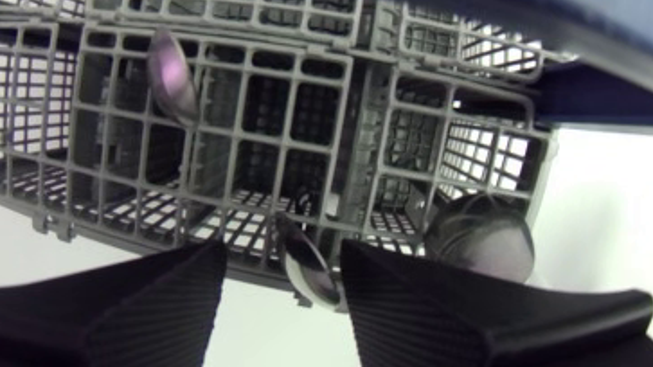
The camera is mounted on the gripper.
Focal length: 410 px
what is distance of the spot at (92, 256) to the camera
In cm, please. Roughly 25.4 cm from the viewpoint.
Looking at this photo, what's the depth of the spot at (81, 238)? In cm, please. I'd estimate 25.3 cm.
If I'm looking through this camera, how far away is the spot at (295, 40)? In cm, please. 11.1 cm.
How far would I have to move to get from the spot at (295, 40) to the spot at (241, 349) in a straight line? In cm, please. ~22.4 cm
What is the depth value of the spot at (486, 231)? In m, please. The camera is 0.111 m from the spot at (486, 231).
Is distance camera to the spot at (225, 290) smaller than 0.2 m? no
